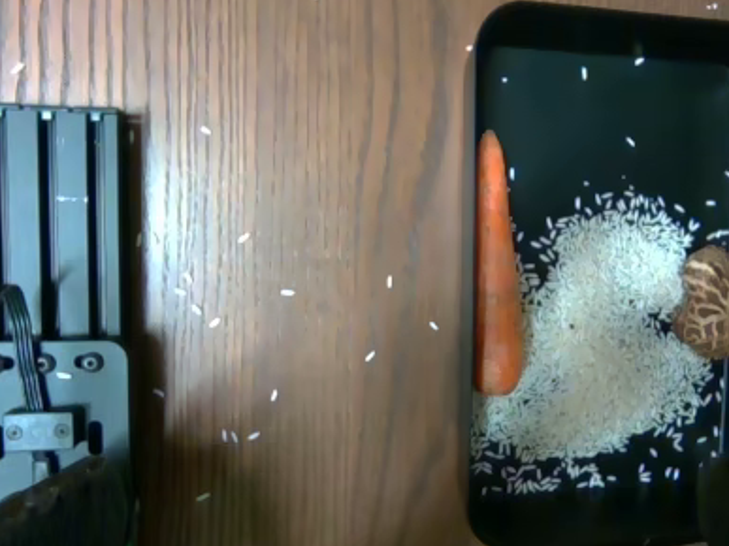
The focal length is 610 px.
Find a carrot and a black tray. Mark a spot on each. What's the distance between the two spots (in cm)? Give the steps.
Carrot: pixel (498, 298), depth ≈ 31.0 cm
Black tray: pixel (707, 102), depth ≈ 35.0 cm
Difference in the image plane ≈ 16.8 cm
Depth difference = 35.0 - 31.0 = 4.0 cm
Total distance = sqrt(difference in the image plane^2 + depth difference^2) = sqrt(16.8^2 + 4.0^2) = 17.3 cm
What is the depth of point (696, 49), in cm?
33.5
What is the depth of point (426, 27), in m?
0.316
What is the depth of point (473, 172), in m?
0.315
